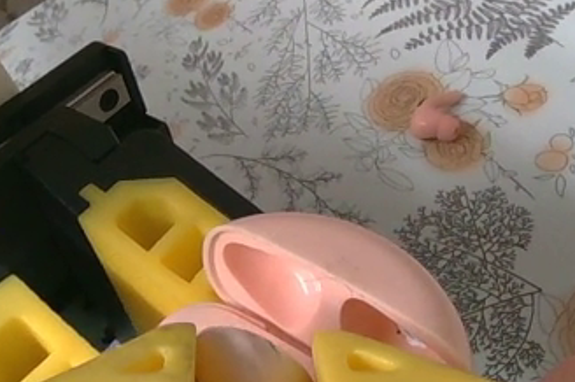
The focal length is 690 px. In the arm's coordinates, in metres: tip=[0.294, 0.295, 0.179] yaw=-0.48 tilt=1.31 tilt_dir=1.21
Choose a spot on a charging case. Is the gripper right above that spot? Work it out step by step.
Charging case: pixel (291, 275)
Where the gripper would land: (257, 361)
Gap right in the picture ≈ 0.004 m
Gap up in the picture ≈ 0.016 m
Picture right, in the arm's axes = (cos(yaw), sin(yaw)) = (cos(-0.48), sin(-0.48)) = (0.887, -0.462)
Picture up, in the arm's axes = (-sin(yaw), cos(yaw)) = (0.462, 0.887)
Move = gap right · picture right + gap up · picture up = 0.004 · (0.887, -0.462) + 0.016 · (0.462, 0.887) = (0.011, 0.012) m
Goal = tip + move = (0.294, 0.295) + (0.011, 0.012) = (0.305, 0.307) m
Length of the move = √(0.011² + 0.012²) = 0.016 m
Lined up (within 0.02 m)? 0.016 < 0.02, so yes
